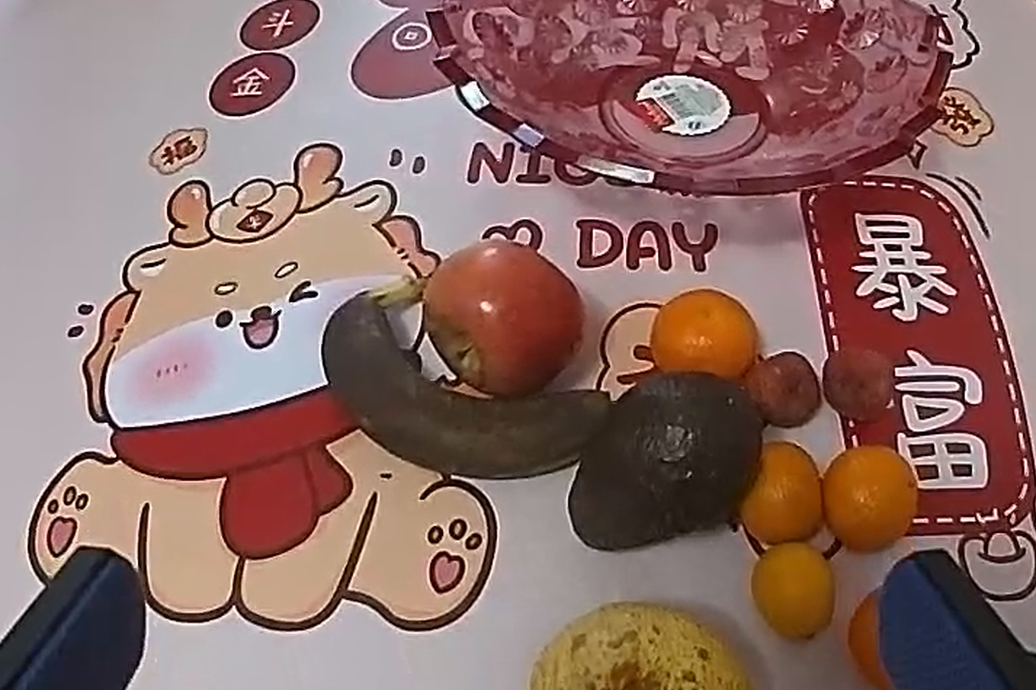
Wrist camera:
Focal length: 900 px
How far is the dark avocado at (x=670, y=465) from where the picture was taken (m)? 0.297 metres
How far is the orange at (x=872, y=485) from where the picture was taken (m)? 0.312 metres
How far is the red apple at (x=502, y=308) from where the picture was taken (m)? 0.348 metres
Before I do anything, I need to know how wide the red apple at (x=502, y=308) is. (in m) 0.065 metres
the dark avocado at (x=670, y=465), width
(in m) 0.058 metres
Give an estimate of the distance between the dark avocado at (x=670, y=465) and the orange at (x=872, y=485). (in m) 0.085 metres
